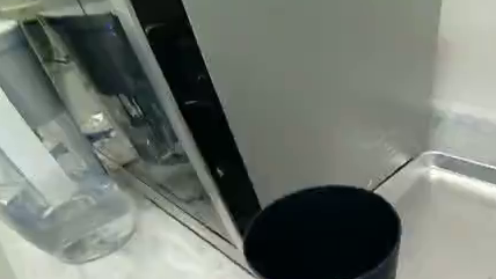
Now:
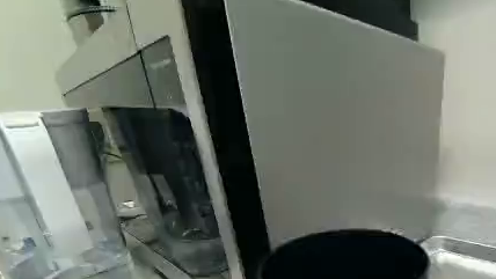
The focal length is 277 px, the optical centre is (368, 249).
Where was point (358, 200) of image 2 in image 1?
[343, 126]
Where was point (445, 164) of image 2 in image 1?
[444, 64]
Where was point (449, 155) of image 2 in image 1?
[449, 52]
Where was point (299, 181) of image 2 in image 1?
[275, 116]
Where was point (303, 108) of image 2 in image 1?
[268, 25]
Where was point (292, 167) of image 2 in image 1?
[265, 102]
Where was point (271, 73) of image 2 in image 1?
out of view
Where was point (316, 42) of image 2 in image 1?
out of view
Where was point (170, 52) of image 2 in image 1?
out of view
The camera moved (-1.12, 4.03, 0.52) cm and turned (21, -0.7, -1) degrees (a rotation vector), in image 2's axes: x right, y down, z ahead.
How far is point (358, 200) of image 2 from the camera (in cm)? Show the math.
In image 1: (343, 126)
Lens distortion: small
With the camera's turn undone = (343, 126) rotated by (-21, 0.7, 1) degrees = (350, 234)
Shift in y = 234 − 200 = 34 px
Pixels from centre = 234 − 249 = -15 px
Depth = (focal length × move down − pixels from centre × move ahead) ÷ shift = (277 × 4.03 − (-15) × 0.52) ÷ 34 = (1116.31 − (-7.8)) ÷ 34 = 1124.11 ÷ 34 = 33.1 cm
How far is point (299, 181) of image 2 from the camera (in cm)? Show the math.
In image 1: (275, 116)
Lens distortion: small
With the camera's turn undone = (275, 116) rotated by (-21, 0.7, 1) degrees = (289, 225)
Shift in y = 225 − 181 = 44 px
Pixels from centre = 225 − 249 = -24 px
Depth = (focal length × move down − pixels from centre × move ahead) ÷ shift = (277 × 4.03 − (-24) × 0.52) ÷ 44 = (1116.31 − (-12.48)) ÷ 44 = 1128.79 ÷ 44 = 25.7 cm
